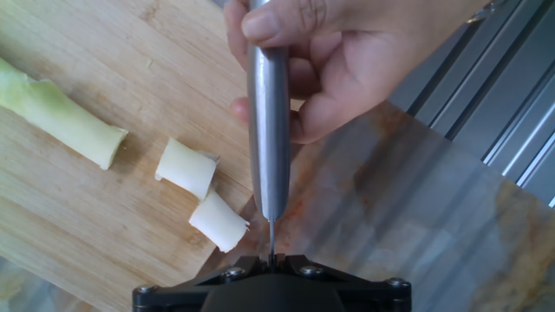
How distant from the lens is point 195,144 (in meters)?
0.289

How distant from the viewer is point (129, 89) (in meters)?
0.278

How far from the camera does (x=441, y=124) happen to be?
0.331 meters

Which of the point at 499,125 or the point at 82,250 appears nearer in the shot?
the point at 82,250

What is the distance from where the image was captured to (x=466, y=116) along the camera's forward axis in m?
0.333

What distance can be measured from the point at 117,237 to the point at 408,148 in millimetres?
240

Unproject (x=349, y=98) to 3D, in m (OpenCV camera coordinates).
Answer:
(0.033, -0.025, 0.182)

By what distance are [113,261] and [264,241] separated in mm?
117

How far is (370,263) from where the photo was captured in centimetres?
34.0

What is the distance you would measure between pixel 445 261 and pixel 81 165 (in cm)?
30.7

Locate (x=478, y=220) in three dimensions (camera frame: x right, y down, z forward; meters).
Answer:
(0.174, 0.060, 0.346)

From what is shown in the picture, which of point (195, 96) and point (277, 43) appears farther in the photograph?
point (195, 96)

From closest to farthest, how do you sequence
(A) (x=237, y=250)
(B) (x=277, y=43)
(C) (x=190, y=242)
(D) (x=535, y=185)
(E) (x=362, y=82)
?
1. (B) (x=277, y=43)
2. (E) (x=362, y=82)
3. (C) (x=190, y=242)
4. (A) (x=237, y=250)
5. (D) (x=535, y=185)

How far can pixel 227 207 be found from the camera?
0.289 m

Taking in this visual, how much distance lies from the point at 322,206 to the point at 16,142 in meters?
0.231

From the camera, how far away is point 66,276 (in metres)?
0.293

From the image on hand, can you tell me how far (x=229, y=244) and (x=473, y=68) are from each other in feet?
0.802

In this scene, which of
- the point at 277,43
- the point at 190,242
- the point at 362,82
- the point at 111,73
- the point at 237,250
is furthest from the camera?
the point at 237,250

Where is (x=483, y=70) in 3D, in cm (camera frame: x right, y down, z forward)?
(17.0, -6.8, 32.9)

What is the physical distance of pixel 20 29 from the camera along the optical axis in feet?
0.866

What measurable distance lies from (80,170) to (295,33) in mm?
212

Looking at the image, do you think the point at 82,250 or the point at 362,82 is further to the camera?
the point at 82,250

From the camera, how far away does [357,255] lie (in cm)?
33.8
